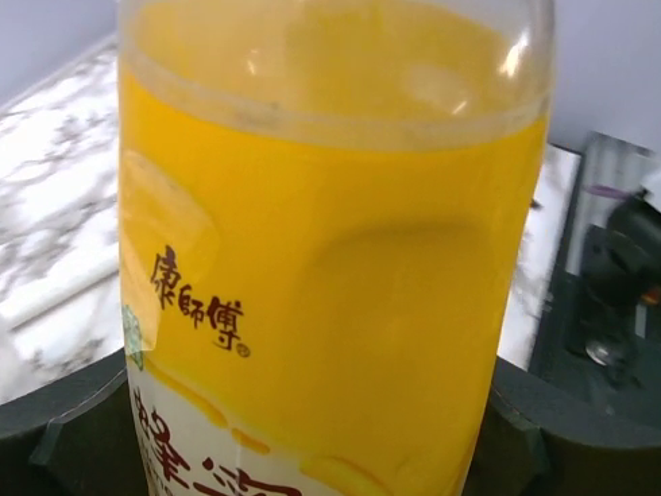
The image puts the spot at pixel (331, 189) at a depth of 6.2 cm.
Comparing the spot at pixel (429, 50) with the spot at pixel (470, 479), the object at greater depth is the spot at pixel (470, 479).
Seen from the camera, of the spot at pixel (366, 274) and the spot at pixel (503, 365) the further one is the spot at pixel (503, 365).
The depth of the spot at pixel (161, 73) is 6.5 cm.
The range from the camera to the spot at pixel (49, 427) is 7.1 cm.
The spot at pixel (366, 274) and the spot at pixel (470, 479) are 5.1 cm apart.
